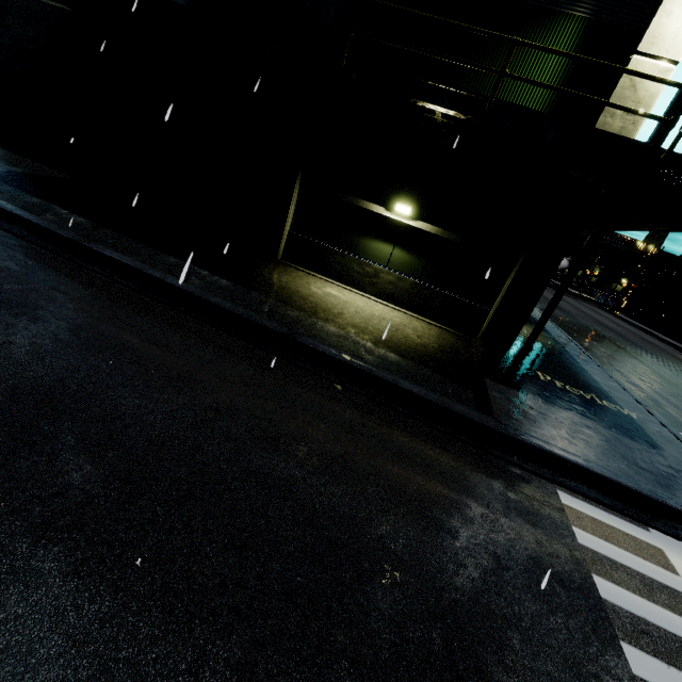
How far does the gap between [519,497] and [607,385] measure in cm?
833

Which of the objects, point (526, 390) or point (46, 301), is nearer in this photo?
point (46, 301)

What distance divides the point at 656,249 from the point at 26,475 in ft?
191

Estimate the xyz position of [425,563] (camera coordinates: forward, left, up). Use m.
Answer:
(3.39, -0.84, -2.21)

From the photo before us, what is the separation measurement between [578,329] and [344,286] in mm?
17652

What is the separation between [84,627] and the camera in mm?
2193

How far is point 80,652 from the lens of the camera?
2.09 meters

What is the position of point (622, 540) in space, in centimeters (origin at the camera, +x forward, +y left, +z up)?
(468, -386, -274)

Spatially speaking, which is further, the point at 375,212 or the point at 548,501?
the point at 375,212

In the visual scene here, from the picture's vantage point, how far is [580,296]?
48.8m

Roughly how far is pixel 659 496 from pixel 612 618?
307cm

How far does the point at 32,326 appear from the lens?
4.66m

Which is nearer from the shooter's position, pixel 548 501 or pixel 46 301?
pixel 548 501

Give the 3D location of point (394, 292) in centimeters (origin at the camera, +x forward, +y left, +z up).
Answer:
(1106, -175, 157)

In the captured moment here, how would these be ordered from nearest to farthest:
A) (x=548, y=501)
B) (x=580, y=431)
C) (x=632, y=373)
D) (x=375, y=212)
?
1. (x=548, y=501)
2. (x=580, y=431)
3. (x=375, y=212)
4. (x=632, y=373)

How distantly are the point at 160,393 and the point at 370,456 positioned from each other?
2.82m

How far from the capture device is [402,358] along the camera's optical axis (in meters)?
8.14

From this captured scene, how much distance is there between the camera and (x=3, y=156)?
12344 mm

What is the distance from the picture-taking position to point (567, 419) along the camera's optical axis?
7160mm

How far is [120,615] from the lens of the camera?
2.30m

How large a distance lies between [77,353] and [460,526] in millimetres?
5272

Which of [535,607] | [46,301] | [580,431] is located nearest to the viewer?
[535,607]

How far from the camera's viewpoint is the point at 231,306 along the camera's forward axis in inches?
263
